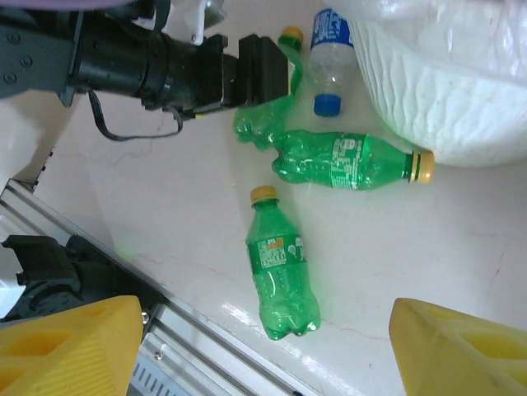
1. Would it be wrong to call the green bottle at (290, 309) the smaller one compared with the blue cap at (326, 102)?
Yes
2. If each were laid down on its own shelf, which would need the shorter shelf, the green bottle at (290, 309) or the blue cap at (326, 102)?
The blue cap
